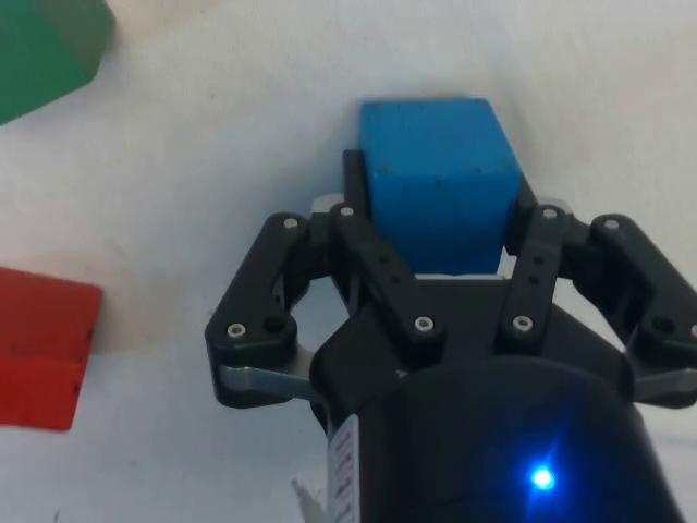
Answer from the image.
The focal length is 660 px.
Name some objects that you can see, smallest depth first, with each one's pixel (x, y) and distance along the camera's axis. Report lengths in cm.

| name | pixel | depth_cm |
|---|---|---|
| green block | [50, 49] | 18.2 |
| red cube | [47, 325] | 27.8 |

